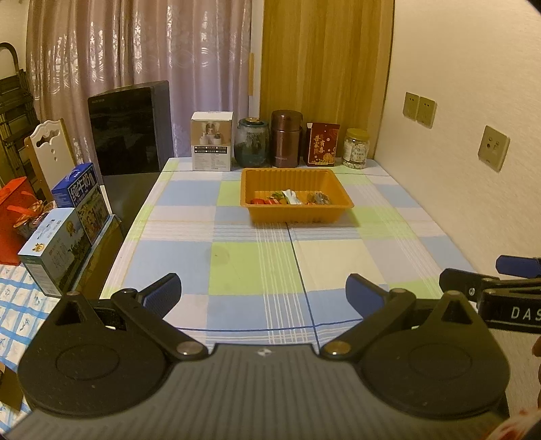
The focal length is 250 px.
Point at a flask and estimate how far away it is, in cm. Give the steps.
Location: (286, 138)
Endpoints: (271, 138), (301, 139)
Size in the image = sqrt((301 - 271)^2 + (139 - 138)^2) = 30 px
True size: about 10.6 cm
Distance = focal length * true size / size in the image = 250 * 10.6 / 30 = 88.3 cm
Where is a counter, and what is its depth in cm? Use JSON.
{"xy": [271, 257], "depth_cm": 52.4}
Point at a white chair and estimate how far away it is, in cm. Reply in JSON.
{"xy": [51, 152], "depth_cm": 102.6}
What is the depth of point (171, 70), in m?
1.418
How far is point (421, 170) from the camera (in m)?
0.711
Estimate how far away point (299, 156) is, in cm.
90.5
